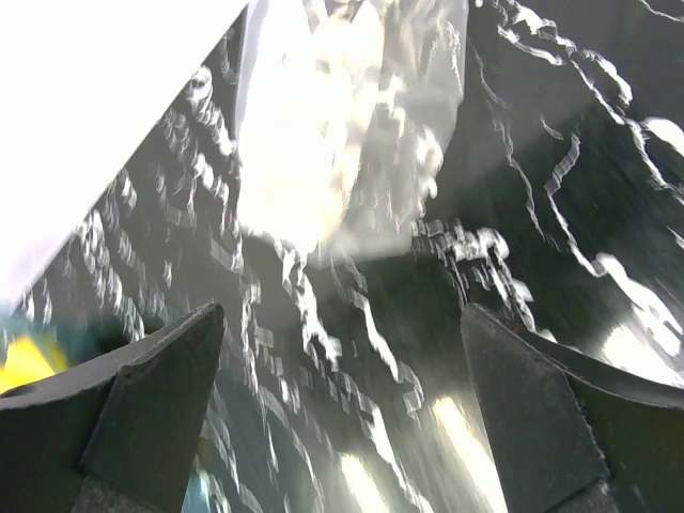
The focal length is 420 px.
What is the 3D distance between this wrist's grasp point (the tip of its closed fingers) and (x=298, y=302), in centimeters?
17.1

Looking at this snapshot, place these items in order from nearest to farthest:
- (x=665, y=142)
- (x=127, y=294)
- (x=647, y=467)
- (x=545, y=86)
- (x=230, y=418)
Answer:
(x=647, y=467), (x=665, y=142), (x=545, y=86), (x=230, y=418), (x=127, y=294)

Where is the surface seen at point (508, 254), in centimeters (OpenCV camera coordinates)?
(9.4, -0.4, 24.3)

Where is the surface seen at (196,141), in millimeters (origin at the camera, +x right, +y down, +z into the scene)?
(-133, -106, 370)

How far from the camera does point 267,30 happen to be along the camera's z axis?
0.937 ft

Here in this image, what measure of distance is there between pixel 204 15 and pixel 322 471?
370 millimetres

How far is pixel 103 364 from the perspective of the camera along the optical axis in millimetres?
92

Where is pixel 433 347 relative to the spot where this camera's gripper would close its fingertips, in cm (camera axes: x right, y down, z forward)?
(5.7, 3.6, 11.6)

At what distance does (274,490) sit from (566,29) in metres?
0.37

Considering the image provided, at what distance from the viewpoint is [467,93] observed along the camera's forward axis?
255mm

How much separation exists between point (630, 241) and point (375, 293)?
0.488 feet

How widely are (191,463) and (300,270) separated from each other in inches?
7.89

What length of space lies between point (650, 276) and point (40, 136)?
454mm

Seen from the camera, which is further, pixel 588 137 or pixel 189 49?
pixel 189 49

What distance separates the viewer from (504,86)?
24.4 cm

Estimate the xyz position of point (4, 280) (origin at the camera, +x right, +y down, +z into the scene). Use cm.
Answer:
(-40.0, 2.3, 48.5)

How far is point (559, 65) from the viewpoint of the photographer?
0.23 m

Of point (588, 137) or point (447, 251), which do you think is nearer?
point (588, 137)

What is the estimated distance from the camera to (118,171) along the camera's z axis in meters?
0.43

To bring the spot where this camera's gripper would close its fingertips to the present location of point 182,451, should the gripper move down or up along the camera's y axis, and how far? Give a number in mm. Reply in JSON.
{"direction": "down", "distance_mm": 33}

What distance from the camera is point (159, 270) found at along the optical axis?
0.39 metres

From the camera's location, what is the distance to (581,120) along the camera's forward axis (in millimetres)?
224

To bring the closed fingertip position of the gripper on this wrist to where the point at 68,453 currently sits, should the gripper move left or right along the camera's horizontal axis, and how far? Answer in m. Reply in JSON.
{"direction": "left", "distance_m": 0.044}

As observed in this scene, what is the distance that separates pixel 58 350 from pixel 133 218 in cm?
14.0

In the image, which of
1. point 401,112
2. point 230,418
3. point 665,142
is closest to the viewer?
point 665,142

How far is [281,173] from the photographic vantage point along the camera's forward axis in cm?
31.7

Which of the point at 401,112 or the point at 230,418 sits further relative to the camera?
the point at 230,418
